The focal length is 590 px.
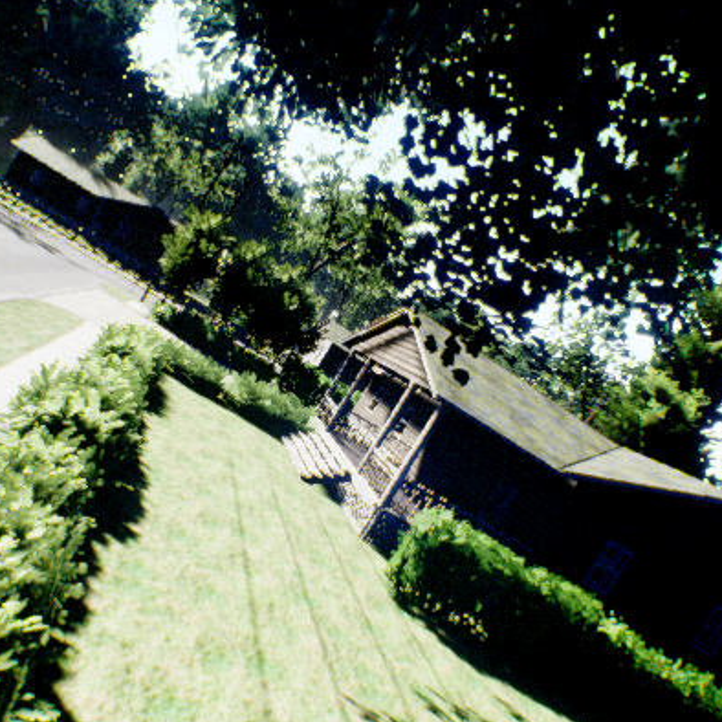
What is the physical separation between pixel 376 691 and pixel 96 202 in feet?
207

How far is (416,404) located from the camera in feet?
97.0

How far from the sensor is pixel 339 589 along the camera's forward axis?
11924 millimetres

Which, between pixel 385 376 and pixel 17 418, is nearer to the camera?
pixel 17 418

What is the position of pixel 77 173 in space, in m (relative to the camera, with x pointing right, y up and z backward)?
(-30.45, 20.14, -61.16)

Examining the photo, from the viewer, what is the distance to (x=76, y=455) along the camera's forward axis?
8203 mm

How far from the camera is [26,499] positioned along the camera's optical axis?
5839 mm

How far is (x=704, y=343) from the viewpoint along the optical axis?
33.8m

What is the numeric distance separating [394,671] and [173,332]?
26135mm

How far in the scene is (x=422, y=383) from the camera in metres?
18.0

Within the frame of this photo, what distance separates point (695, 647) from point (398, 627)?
44.4ft

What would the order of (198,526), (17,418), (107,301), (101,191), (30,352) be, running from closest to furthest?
(17,418) < (198,526) < (30,352) < (107,301) < (101,191)

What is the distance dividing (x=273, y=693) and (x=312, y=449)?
44.1ft

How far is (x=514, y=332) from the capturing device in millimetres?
7023

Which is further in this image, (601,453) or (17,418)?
(601,453)

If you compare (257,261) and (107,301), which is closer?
(107,301)

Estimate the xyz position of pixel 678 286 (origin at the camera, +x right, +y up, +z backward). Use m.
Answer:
(6.59, 1.55, -12.64)

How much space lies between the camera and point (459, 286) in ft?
22.6

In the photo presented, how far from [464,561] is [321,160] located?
40.7 meters

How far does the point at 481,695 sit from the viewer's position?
11.2 meters

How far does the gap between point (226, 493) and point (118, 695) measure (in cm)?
741

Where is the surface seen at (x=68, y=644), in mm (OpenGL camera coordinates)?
(-3077, -2969, -5983)

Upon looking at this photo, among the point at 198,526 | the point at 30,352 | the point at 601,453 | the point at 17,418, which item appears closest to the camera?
the point at 17,418
